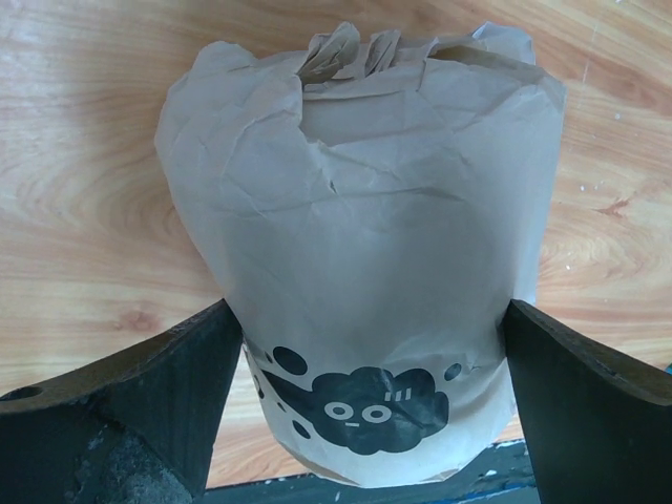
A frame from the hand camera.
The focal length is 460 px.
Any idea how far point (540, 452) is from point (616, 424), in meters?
about 0.040 meters
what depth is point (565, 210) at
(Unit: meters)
about 0.245 meters
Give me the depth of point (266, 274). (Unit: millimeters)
about 106 millimeters
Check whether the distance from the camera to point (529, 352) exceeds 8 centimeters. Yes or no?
yes
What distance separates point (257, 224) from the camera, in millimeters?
about 99 millimeters
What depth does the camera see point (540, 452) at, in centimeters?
about 11.1 centimeters
